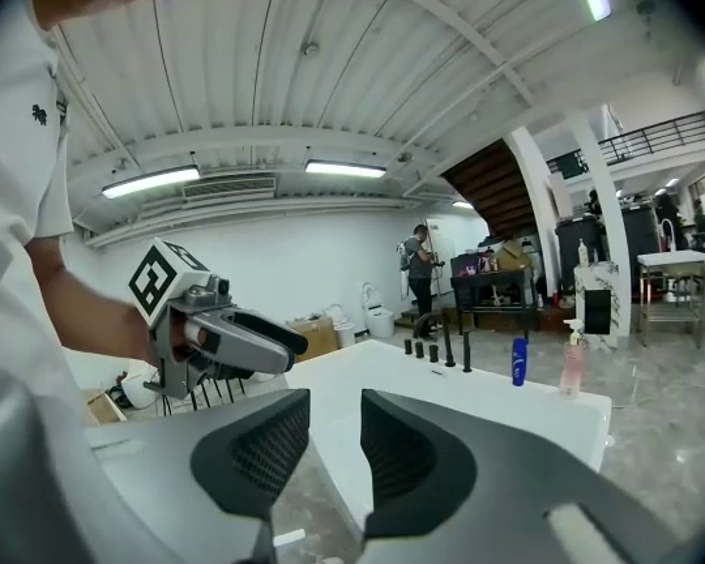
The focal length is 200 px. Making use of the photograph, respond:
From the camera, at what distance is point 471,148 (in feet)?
8.035

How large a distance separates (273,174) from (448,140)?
273.3 centimetres

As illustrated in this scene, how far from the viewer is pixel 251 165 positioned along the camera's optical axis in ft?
7.607

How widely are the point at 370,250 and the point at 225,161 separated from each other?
9.792ft

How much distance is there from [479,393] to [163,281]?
1.021m

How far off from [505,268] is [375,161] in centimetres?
251.1

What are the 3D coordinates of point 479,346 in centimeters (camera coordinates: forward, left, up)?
(218.6, -160.9, -78.4)

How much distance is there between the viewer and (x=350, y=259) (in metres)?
3.882

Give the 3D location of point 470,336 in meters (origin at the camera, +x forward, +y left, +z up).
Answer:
(2.589, -1.723, -0.760)

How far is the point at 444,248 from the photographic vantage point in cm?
508.3

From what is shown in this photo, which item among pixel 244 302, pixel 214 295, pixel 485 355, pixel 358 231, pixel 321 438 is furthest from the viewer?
pixel 358 231

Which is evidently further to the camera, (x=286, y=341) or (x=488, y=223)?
(x=488, y=223)

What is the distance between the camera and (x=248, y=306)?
2.994m

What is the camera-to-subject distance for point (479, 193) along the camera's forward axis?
3482 millimetres

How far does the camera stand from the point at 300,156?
2.448 m

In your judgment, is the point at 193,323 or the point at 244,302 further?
the point at 244,302

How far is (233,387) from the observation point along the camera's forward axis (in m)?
2.182

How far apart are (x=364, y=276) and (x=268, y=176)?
2.480m

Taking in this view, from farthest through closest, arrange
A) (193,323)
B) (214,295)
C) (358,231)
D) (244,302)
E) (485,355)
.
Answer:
1. (358,231)
2. (244,302)
3. (485,355)
4. (214,295)
5. (193,323)

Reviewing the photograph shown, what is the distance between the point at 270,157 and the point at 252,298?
2165 millimetres

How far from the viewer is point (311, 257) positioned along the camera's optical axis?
354.4 centimetres

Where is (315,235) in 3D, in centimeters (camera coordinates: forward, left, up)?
(361.1, 68.7, 87.3)
